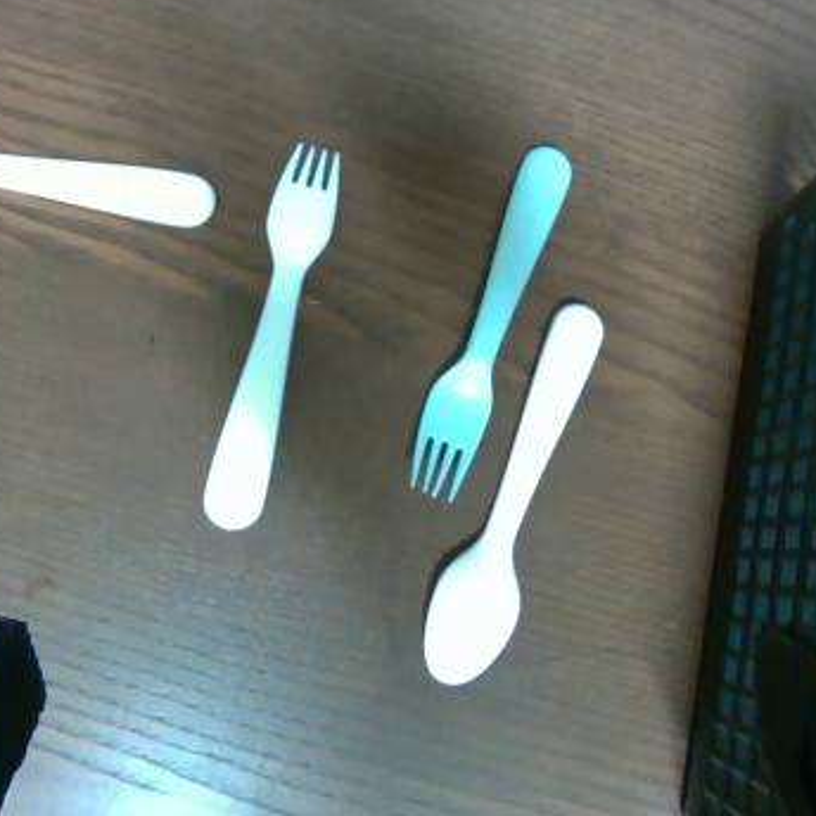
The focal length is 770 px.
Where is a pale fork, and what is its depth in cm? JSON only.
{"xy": [271, 342], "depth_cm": 30.6}
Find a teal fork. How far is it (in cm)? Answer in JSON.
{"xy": [489, 319], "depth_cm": 31.7}
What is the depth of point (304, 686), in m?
0.28
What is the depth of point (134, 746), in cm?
27.3
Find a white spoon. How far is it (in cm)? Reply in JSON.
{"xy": [513, 496], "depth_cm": 30.7}
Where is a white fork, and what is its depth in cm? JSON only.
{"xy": [3, 164], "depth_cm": 30.5}
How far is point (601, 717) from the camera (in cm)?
29.7
